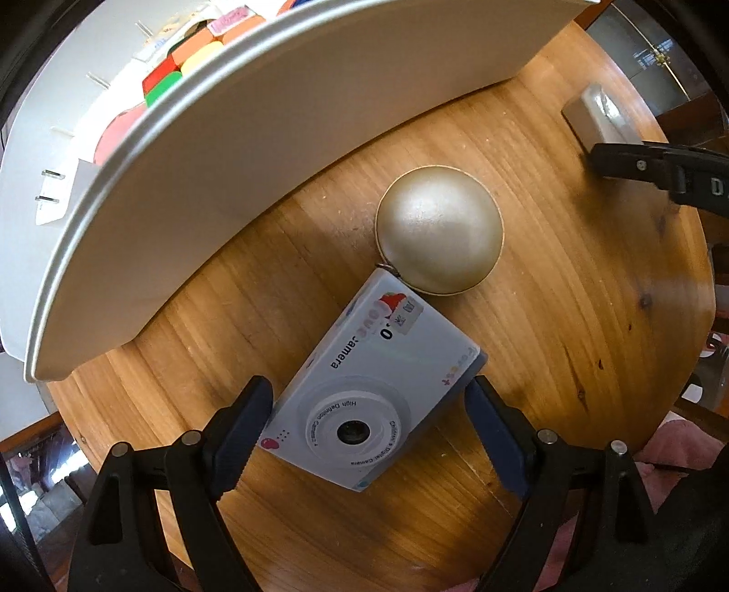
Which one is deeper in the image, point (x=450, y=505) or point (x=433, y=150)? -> point (x=450, y=505)
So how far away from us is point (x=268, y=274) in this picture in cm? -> 14.9 centimetres
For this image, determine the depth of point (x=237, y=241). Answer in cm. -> 14.5 centimetres
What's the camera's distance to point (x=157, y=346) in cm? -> 15.5 centimetres
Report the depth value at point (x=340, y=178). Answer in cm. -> 14.1 centimetres
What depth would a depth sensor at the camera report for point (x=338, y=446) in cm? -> 12.2 centimetres
